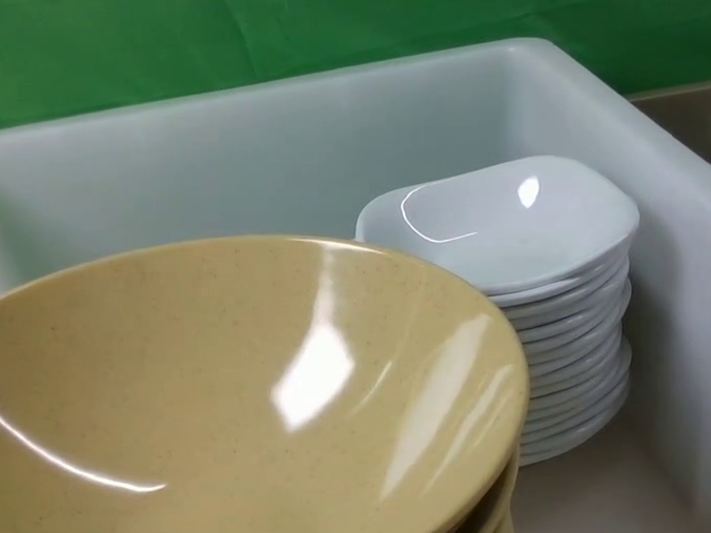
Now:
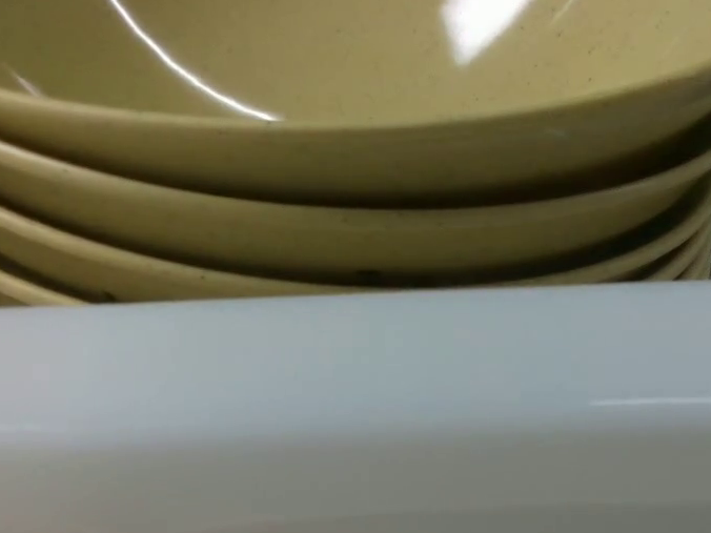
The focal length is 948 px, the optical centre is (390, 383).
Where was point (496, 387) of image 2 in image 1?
out of view
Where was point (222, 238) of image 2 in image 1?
out of view
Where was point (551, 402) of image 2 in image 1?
out of view
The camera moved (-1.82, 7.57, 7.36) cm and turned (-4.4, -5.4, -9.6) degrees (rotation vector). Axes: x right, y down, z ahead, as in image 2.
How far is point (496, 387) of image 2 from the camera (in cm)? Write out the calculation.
Match in image 1: out of view, so can't triangulate
Depth by eye ~ 12.7 cm
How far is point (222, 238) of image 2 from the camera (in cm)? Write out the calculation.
Match in image 1: out of view, so can't triangulate
Depth by eye ~ 16.8 cm
